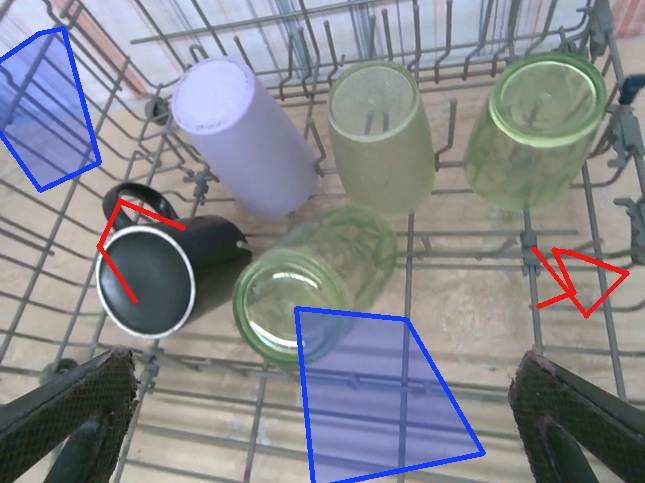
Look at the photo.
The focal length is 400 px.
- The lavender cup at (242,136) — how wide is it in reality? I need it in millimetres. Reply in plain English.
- Around 68mm, I'd say.
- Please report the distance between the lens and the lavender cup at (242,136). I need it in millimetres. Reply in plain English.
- It's 263mm away.
